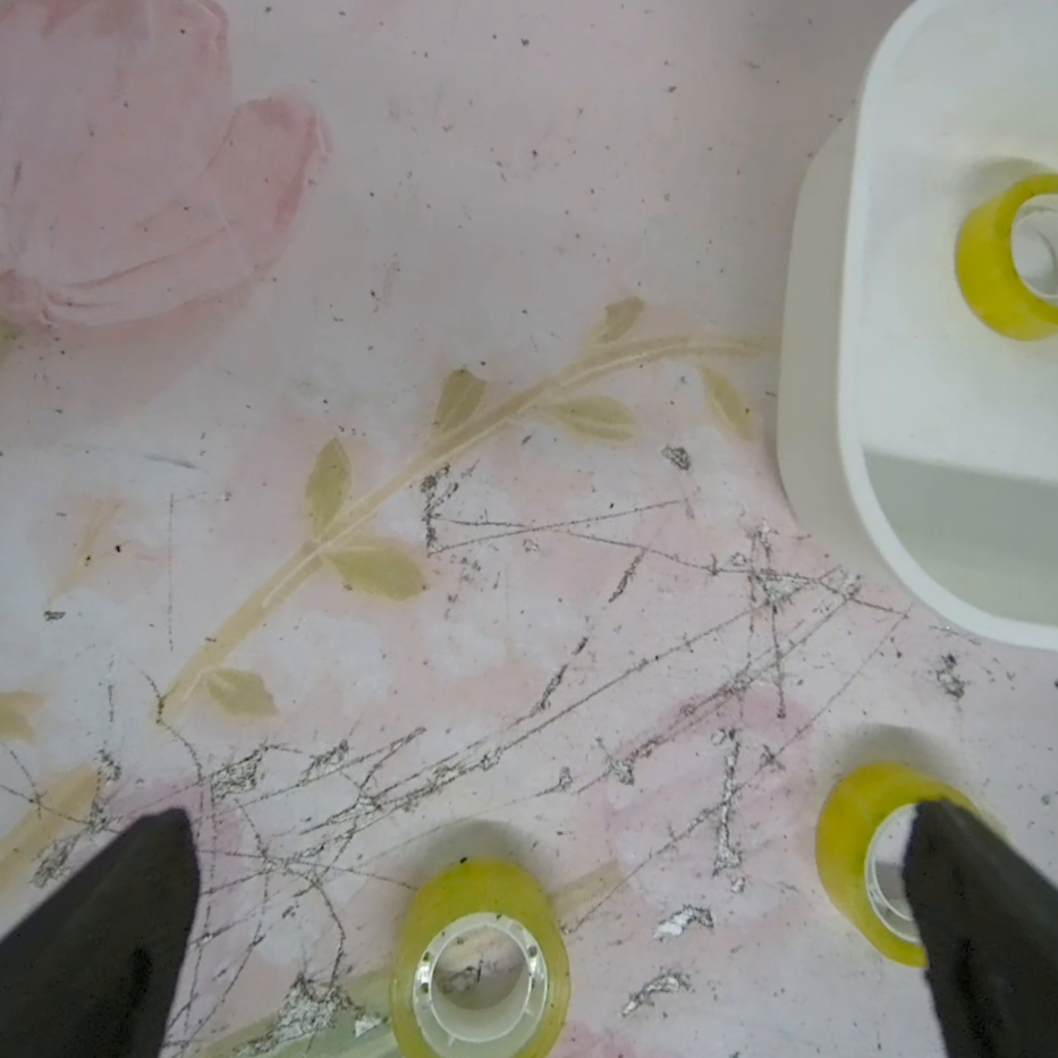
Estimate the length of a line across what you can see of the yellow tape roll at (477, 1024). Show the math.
Real size ≈ 4.6 cm
Edges: (391, 977), (568, 977)
Size in pixels = 568 − 391 = 177 px
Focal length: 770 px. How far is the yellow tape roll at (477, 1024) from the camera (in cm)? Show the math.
Distance = focal length × real size / size in pixels = 770 × 4.6 / 177 = 20.0 cm
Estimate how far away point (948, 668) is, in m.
0.246
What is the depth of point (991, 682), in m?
0.248
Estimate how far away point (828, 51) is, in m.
0.265
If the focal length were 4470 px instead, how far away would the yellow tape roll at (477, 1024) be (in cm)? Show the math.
Distance = focal length × real size / size in pixels = 4470 × 4.6 / 177 = 116.2 cm
